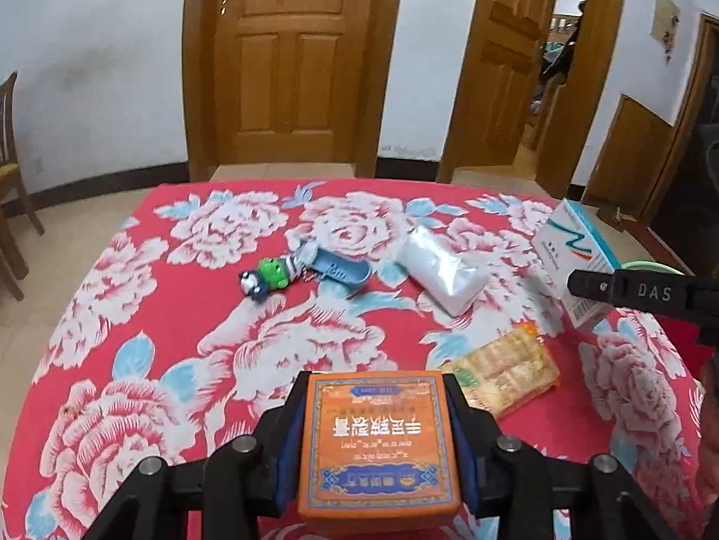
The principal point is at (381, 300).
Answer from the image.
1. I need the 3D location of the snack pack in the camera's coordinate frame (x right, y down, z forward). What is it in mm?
70, 44, 168
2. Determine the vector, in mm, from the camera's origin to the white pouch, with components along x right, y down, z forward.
45, -14, 224
